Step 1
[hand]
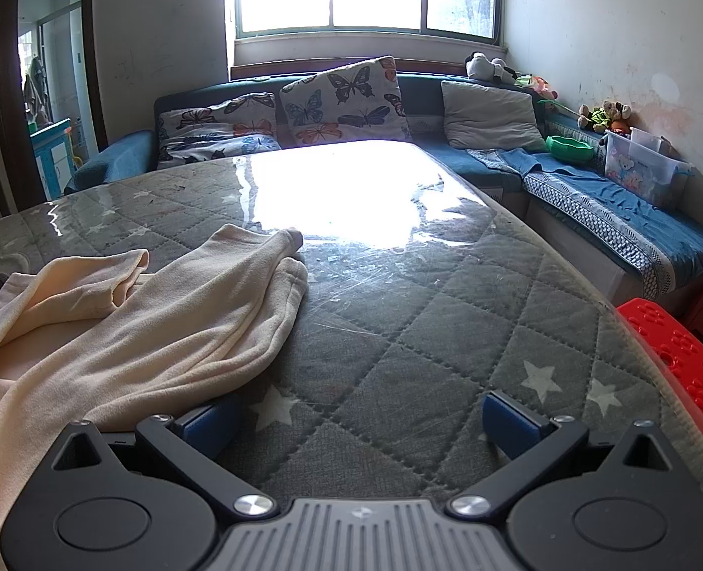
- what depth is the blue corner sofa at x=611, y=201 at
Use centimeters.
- It's roughly 118.3 cm from the lens.
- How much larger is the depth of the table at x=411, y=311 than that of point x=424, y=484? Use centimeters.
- 8.4 cm behind.
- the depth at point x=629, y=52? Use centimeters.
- Approximately 124.0 cm.
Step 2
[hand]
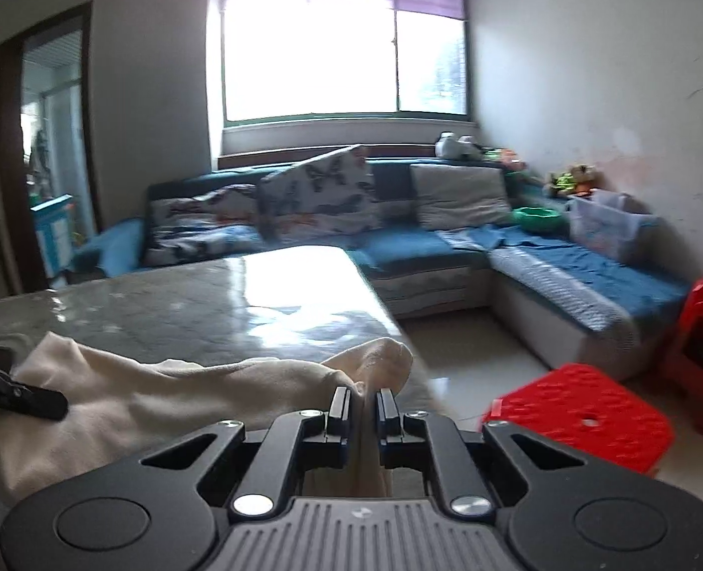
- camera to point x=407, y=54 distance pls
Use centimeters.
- Somewhere near 251.2 cm.
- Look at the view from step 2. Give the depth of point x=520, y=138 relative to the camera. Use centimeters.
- About 224.3 cm from the camera.
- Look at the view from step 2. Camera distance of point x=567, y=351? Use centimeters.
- I'd say 114.7 cm.
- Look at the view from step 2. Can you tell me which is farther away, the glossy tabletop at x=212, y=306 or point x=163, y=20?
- That's point x=163, y=20.
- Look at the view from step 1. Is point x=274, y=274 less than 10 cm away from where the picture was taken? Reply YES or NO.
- NO
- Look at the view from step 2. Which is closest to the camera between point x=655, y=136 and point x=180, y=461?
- Point x=180, y=461 is nearer.
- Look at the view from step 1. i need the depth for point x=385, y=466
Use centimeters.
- I'd say 12.7 cm.
